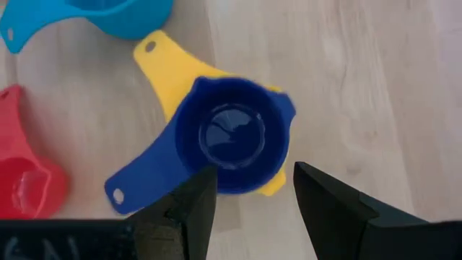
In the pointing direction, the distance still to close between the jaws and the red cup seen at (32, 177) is 0.08 m.
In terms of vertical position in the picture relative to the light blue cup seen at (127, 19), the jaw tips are further down.
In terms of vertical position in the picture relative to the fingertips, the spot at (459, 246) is further down.
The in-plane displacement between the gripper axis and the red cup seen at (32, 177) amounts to 0.18 m left and 0.05 m down.
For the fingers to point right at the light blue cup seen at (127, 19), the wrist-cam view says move up.
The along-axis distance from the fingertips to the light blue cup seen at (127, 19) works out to 0.10 m.
